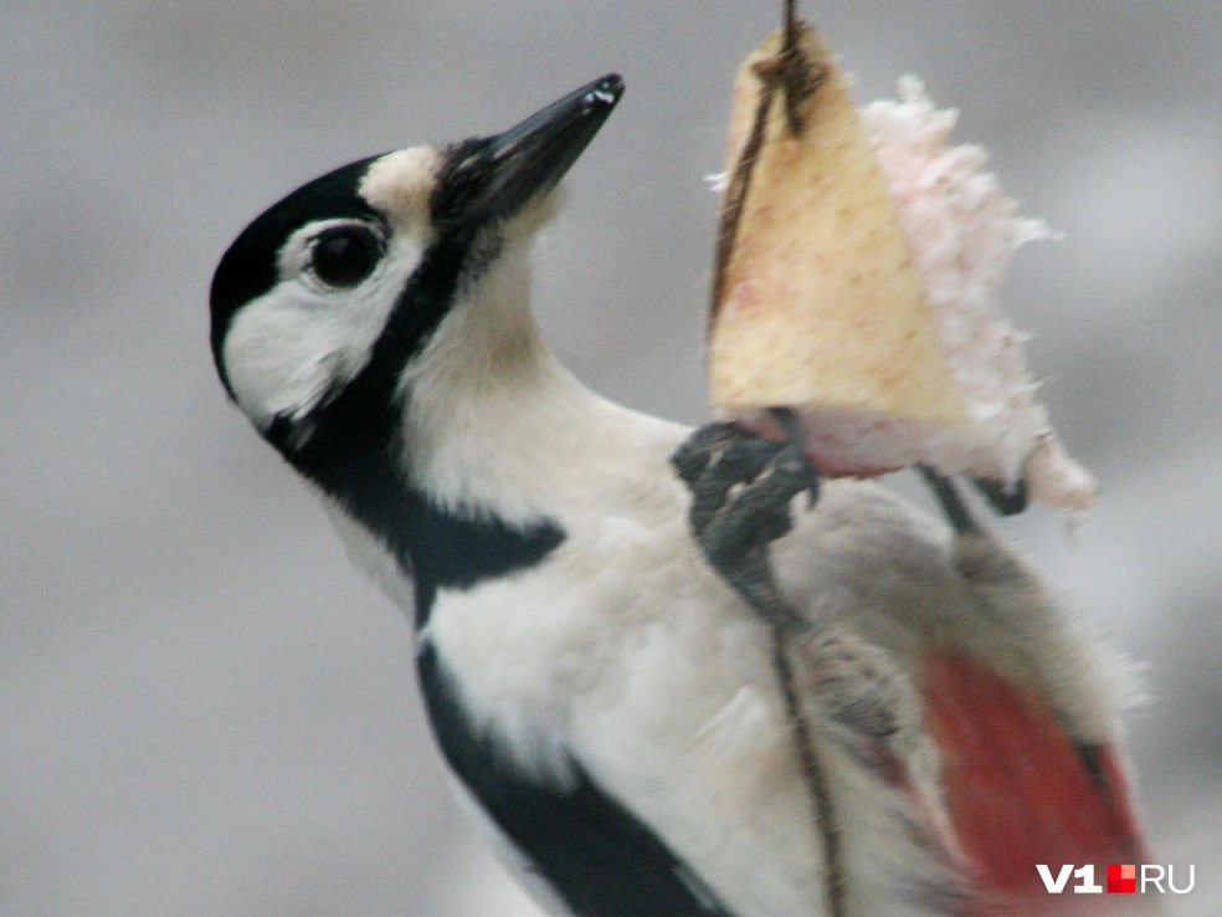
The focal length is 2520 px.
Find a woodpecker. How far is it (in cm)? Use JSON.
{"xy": [640, 584], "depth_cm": 27.6}
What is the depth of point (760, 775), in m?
0.267
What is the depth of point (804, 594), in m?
0.272
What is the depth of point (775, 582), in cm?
27.2
